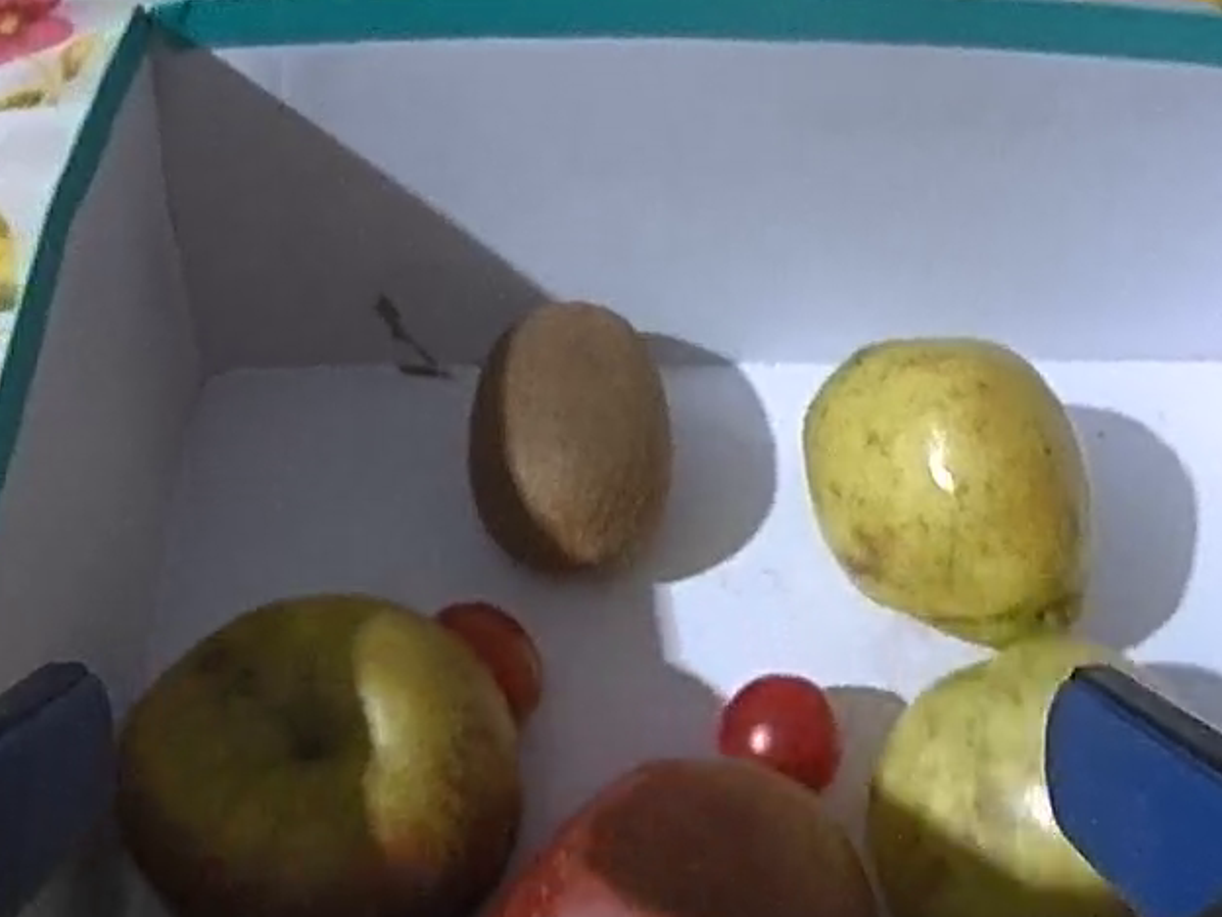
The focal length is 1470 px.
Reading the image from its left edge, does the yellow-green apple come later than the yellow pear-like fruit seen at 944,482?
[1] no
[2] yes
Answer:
[1] no
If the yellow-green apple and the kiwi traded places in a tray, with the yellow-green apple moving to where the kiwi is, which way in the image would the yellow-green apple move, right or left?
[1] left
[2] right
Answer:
[2] right
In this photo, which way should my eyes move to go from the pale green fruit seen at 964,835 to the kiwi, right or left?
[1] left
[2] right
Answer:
[1] left
